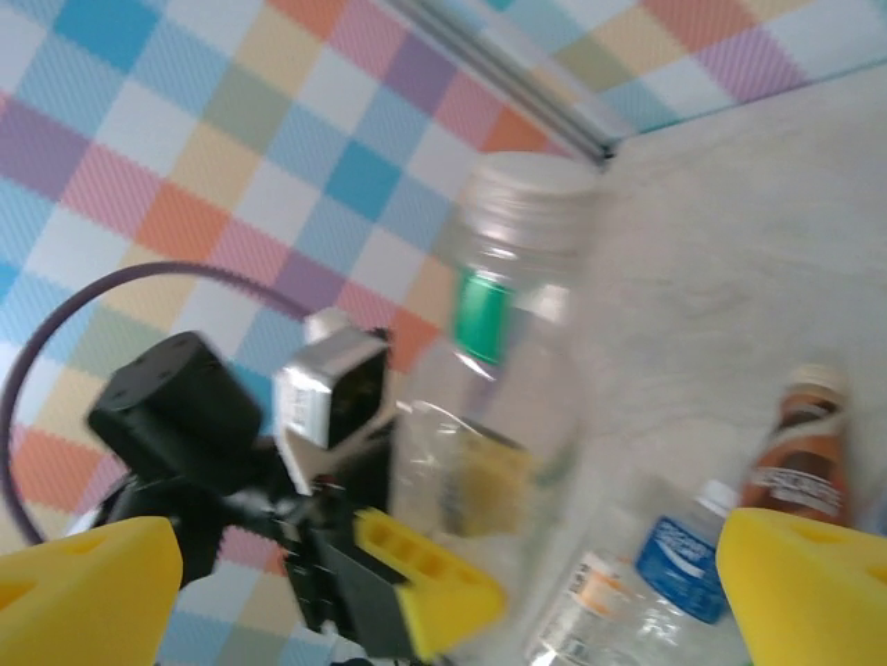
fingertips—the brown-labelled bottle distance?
330 millimetres.
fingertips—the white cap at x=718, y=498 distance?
356 millimetres.
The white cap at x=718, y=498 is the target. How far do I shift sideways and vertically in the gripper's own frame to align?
Right 195 millimetres / down 198 millimetres.
